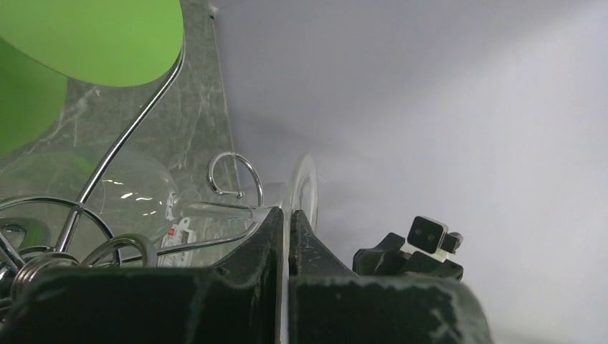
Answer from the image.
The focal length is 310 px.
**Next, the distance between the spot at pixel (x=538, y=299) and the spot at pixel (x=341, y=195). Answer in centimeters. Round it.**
roughly 52 centimeters

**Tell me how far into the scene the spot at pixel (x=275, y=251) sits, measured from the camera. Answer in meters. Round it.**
The camera is 0.09 meters from the spot at pixel (x=275, y=251).

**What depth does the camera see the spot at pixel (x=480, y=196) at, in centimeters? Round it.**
Roughly 70 centimeters from the viewpoint.

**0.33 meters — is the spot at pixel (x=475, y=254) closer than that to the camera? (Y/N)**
N

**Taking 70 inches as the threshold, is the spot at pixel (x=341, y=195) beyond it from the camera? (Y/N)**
N

